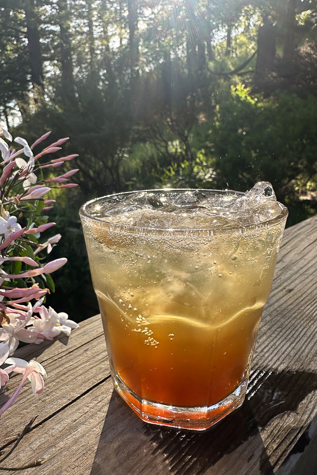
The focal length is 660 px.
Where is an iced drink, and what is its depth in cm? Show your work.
Pixel: (182, 294)
Edge pixels: (174, 425), (188, 190)
Apparent size = sqrt((188 - 174)**2 + (425 - 190)**2) = 235 px
Real size ~ 10.2 cm
Depth = focal length * real size / apparent size = 660 * 10.2 / 235 = 28.6 cm
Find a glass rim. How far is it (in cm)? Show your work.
Pixel: (180, 230)
Edge pixels: (79, 210), (283, 218)
Apparent size = sqrt((283 - 79)**2 + (218 - 210)**2) = 204 px
Real size ~ 8.4 cm
Depth = focal length * real size / apparent size = 660 * 8.4 / 204 = 27.2 cm
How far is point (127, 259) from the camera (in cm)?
27.7
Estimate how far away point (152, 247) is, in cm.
26.9
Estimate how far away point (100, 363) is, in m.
0.34
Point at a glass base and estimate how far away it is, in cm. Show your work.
Pixel: (180, 412)
Edge pixels: (123, 399), (239, 406)
Apparent size = sqrt((239 - 123)**2 + (406 - 399)**2) = 116 px
Real size ~ 5.2 cm
Depth = focal length * real size / apparent size = 660 * 5.2 / 116 = 29.6 cm
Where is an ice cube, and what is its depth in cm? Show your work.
Pixel: (134, 203)
Edge pixels: (104, 212), (159, 198)
Apparent size = sqrt((159 - 104)**2 + (212 - 198)**2) = 57 px
Real size ~ 2.9 cm
Depth = focal length * real size / apparent size = 660 * 2.9 / 57 = 33.6 cm
